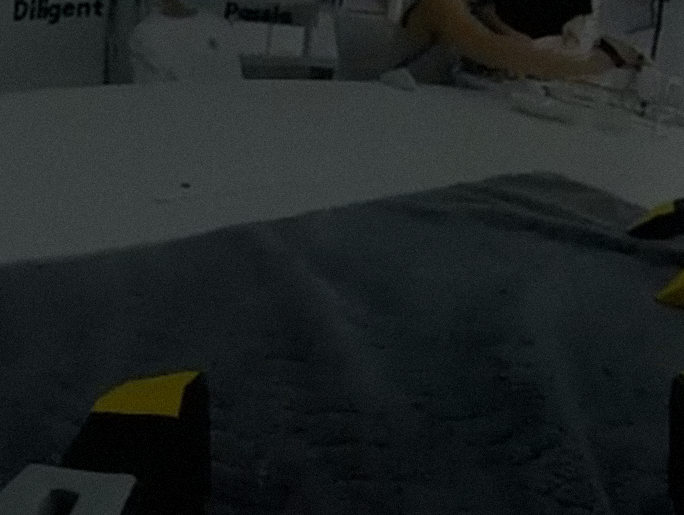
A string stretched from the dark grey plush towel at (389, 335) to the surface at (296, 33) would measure 248.6 cm.
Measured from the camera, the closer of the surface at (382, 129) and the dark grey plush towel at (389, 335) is the dark grey plush towel at (389, 335).
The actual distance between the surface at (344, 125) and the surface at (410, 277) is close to 42.9 cm.
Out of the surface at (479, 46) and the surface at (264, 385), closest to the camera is the surface at (264, 385).
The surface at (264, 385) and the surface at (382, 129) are 53.4 cm apart.
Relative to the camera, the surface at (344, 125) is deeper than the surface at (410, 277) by 37.6 cm.
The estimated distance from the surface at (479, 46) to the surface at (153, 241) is 119.1 cm.
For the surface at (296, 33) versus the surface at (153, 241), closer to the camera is the surface at (153, 241).
